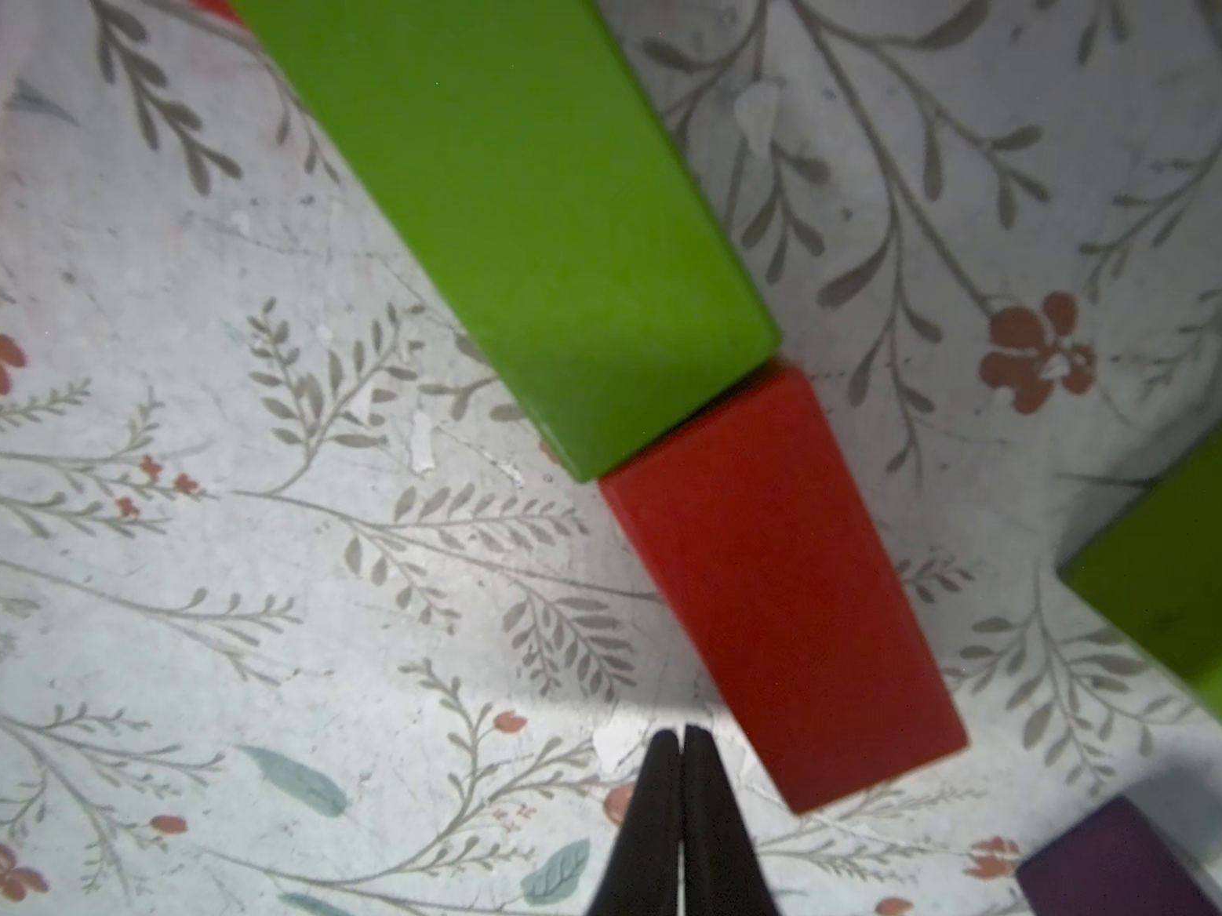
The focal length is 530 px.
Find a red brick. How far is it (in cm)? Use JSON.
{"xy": [779, 586], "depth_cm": 6.9}
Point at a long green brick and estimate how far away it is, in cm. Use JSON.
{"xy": [543, 227], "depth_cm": 5.5}
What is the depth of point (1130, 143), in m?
0.078
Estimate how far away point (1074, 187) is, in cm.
8.0
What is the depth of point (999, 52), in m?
0.075
